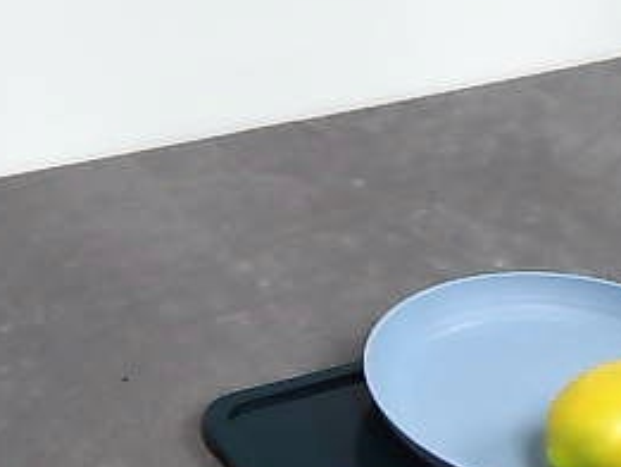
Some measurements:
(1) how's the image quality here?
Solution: the picture is a bit soft and low-res, but it's evenly lit and easy to make out.
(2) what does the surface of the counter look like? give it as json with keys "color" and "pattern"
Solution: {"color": "grey", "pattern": "mottled"}
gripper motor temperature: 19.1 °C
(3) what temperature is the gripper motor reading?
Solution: the gripper motor is reading 19.1 °C.
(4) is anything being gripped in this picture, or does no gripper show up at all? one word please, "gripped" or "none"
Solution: none
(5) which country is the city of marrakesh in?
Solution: it's in morocco
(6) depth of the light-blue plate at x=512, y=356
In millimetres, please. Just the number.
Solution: 604
